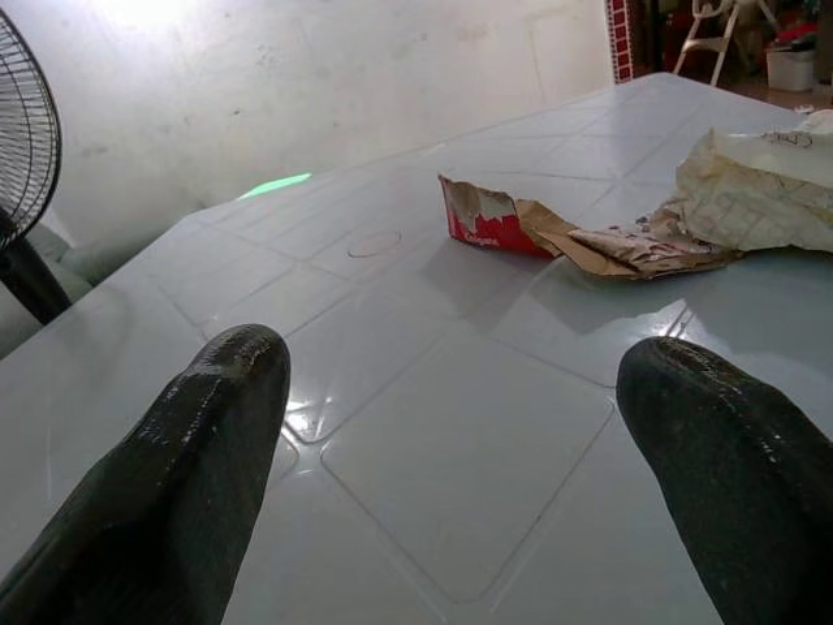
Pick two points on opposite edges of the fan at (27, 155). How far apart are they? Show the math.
True size ≈ 41.1 cm
Opposite edges: (21, 37), (36, 318)
Size in pixels = √((36 − 21)² + (318 − 37)²) = 281 px
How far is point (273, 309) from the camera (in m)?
0.413
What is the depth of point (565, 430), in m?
0.211
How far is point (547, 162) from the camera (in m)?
0.545
